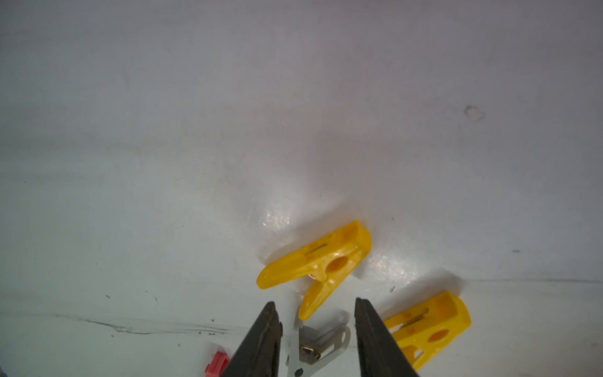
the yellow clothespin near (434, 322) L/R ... Right.
